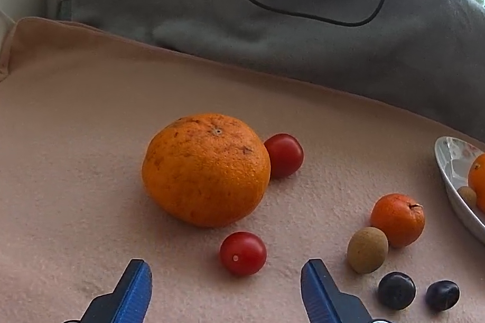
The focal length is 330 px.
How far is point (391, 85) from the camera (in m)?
0.324
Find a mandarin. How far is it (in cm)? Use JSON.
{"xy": [398, 219], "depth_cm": 19.7}
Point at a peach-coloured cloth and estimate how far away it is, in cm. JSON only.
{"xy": [21, 200], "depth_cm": 16.6}
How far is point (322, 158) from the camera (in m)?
0.265
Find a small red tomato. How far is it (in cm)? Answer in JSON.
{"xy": [243, 253], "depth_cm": 16.4}
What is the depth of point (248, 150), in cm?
17.2
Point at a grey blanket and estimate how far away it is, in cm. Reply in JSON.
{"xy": [286, 5], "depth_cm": 27.9}
